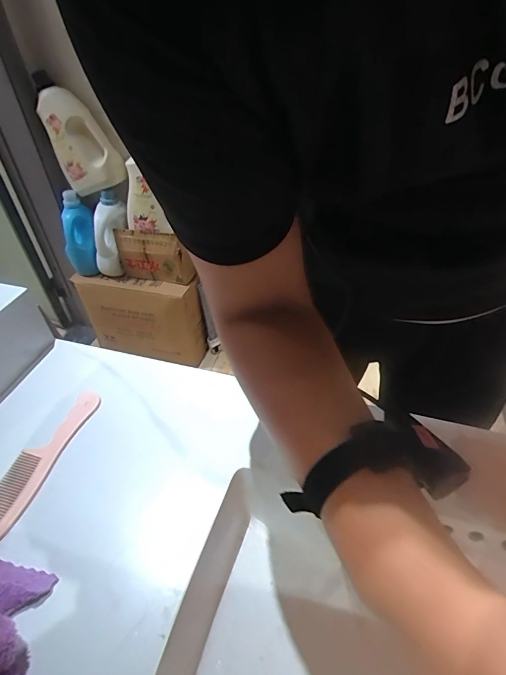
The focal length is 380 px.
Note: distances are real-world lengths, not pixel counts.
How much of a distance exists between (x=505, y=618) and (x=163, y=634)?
0.269m

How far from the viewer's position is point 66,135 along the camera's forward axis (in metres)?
1.266

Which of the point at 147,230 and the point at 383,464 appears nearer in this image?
the point at 383,464

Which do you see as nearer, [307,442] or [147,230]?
[307,442]

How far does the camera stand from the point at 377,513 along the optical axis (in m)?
0.233

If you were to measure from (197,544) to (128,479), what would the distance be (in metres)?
0.126

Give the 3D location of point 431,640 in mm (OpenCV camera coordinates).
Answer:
(94, 161, 202)

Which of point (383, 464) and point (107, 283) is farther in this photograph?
point (107, 283)

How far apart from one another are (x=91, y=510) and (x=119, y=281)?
1192mm

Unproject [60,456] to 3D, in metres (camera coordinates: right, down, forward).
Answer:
(-0.231, 0.143, 0.457)

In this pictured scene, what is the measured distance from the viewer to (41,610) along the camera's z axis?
1.142 ft

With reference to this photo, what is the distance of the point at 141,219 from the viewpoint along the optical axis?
133.4 cm

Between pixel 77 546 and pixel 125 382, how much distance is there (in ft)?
0.704

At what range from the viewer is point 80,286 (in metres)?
1.479

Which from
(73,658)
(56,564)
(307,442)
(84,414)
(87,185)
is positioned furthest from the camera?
(87,185)

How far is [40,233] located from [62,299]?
306 mm

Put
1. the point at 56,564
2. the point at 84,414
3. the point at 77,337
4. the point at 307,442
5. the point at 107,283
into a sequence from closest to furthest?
the point at 307,442
the point at 56,564
the point at 84,414
the point at 107,283
the point at 77,337

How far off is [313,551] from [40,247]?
5.866 ft

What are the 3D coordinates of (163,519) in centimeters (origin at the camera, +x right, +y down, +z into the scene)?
(-9.7, 19.7, 41.3)

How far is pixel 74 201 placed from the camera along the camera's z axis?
1387 mm

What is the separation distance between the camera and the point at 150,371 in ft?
1.844

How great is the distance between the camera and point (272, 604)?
0.423m

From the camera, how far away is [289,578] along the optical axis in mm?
448
